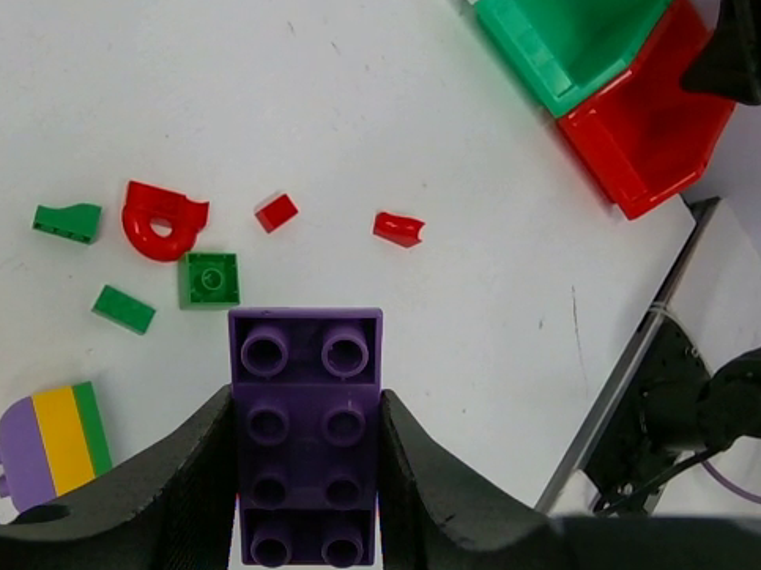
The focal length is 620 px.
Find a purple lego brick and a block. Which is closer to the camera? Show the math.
Purple lego brick: pixel (25, 481), depth ≈ 29.3 cm
Block: pixel (207, 274), depth ≈ 36.6 cm
Compare the depths: 29.3 < 36.6
Closer to the camera: purple lego brick
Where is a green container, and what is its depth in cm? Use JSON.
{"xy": [572, 14], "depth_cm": 60.6}
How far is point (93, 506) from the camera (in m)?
0.079
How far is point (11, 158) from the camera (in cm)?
33.8
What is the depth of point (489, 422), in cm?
48.1
